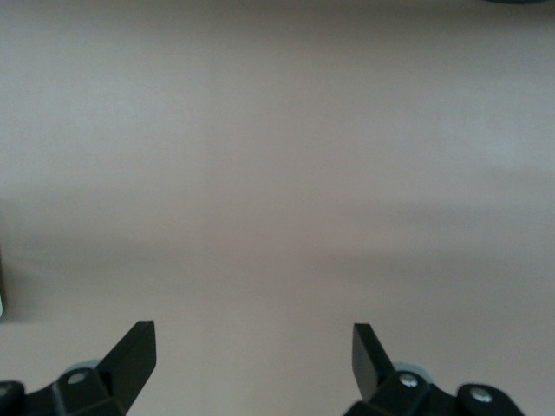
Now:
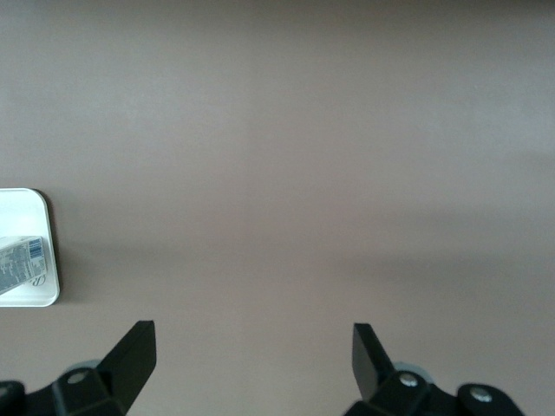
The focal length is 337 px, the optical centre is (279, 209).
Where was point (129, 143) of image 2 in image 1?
[79, 152]
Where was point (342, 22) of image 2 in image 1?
[305, 30]
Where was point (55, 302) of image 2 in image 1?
out of view
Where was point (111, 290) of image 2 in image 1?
[61, 308]
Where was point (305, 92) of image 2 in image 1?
[267, 102]
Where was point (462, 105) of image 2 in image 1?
[428, 118]
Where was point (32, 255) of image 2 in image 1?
out of view
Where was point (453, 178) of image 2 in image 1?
[419, 194]
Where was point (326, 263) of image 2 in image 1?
[289, 279]
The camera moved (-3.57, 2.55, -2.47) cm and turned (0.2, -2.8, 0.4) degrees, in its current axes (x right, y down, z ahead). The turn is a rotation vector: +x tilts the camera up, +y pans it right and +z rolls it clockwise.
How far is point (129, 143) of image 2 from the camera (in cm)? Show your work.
Match in image 1: (79, 152)
Lens distortion: small
With the camera's turn undone = (79, 152) rotated by (-0.2, 2.8, -0.4) degrees = (100, 156)
Parallax in x = 100 - 129 = -29 px
Pixels from centre = 100 - 279 = -179 px
Depth = (focal length * move right - pixels from centre * move ahead) / parallax = (337 * (-3.57) - (-179) * (-2.47)) / (-29) = (-1203.09 - 442.13) / (-29) = -1645.22 / (-29) = 56.7 cm
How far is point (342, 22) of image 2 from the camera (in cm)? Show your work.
Match in image 1: (305, 30)
Lens distortion: small
With the camera's turn undone = (305, 30) rotated by (-0.2, 2.8, -0.4) degrees = (320, 30)
Parallax in x = 320 - 342 = -22 px
Pixels from centre = 320 - 279 = 41 px
Depth = (focal length * move right - pixels from centre * move ahead) / parallax = (337 * (-3.57) - 41 * (-2.47)) / (-22) = (-1203.09 - (-101.27)) / (-22) = -1101.82 / (-22) = 50.1 cm
